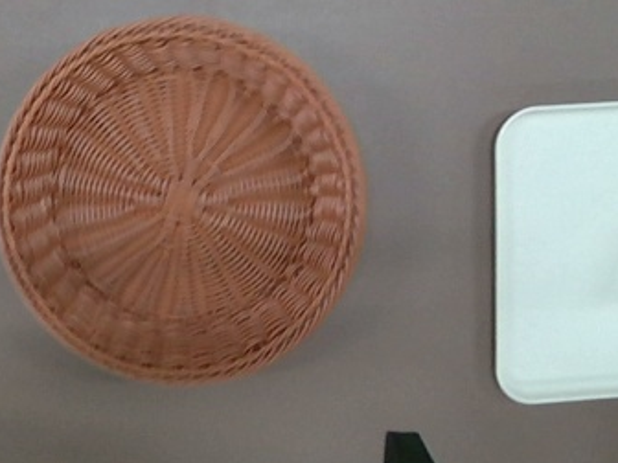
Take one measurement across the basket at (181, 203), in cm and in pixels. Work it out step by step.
Actual size ≈ 29.2 cm
Edge pixels: (180, 17), (180, 381)
Size in pixels = 381 − 17 = 364 px
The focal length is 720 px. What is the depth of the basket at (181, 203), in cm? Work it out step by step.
Distance = focal length × actual size / size in pixels = 720 × 29.2 / 364 = 57.8 cm
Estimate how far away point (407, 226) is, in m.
0.626
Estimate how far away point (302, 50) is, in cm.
60.2
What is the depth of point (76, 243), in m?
0.613
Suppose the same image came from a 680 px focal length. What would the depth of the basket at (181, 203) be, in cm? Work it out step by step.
Distance = focal length × actual size / size in pixels = 680 × 29.2 / 364 = 54.5 cm
